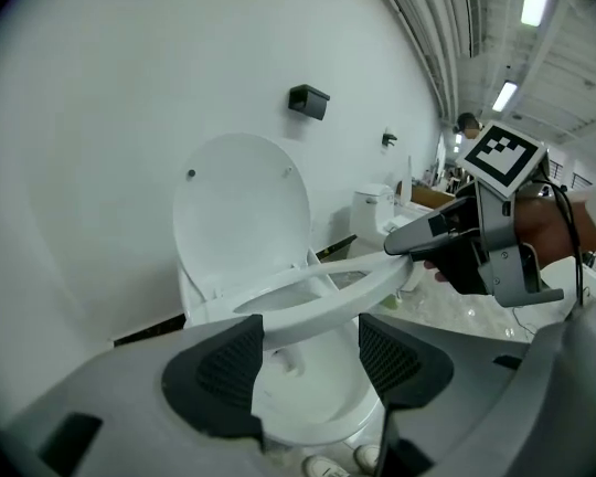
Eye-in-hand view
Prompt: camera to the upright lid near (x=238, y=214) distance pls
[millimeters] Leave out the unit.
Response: 406

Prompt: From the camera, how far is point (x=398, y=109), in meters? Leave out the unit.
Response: 1.334

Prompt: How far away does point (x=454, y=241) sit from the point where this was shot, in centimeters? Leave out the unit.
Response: 11.9

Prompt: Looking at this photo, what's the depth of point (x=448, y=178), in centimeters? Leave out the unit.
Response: 413.8

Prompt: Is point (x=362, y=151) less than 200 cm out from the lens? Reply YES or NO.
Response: YES

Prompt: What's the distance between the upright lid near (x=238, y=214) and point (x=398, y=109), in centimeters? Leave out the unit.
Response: 203.9

